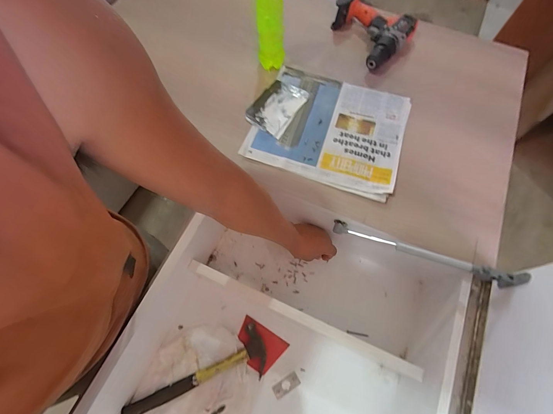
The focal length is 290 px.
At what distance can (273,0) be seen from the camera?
56.9cm

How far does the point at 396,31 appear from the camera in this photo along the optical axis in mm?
660

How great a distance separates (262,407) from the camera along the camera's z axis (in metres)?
0.57

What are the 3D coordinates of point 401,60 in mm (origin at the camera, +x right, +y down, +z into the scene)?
(301, -353, 689)

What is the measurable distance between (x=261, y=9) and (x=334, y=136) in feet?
0.97

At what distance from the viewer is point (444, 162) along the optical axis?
0.60m

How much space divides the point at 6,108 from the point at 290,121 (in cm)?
52.3

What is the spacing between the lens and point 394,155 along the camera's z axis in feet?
1.92

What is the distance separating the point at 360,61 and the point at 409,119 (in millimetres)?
191

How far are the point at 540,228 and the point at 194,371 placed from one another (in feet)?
5.56

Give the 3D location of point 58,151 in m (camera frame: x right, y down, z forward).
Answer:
(-0.142, -0.036, 0.186)

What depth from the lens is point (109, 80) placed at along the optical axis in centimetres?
19.0

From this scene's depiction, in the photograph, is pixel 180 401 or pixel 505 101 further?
pixel 505 101

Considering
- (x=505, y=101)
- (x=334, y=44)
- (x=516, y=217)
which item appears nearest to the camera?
(x=505, y=101)

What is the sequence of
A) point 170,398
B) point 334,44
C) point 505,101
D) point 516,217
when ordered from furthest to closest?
point 516,217
point 334,44
point 505,101
point 170,398

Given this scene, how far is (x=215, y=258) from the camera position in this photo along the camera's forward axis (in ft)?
2.27

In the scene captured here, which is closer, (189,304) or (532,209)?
(189,304)

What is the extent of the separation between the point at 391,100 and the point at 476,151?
0.21m

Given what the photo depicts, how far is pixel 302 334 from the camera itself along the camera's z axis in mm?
625

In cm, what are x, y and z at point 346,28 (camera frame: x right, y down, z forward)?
(18.2, -46.0, 73.8)

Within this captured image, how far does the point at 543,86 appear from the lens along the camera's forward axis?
48.04 inches

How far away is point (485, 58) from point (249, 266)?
75.6 centimetres

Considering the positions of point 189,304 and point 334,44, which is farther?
point 334,44
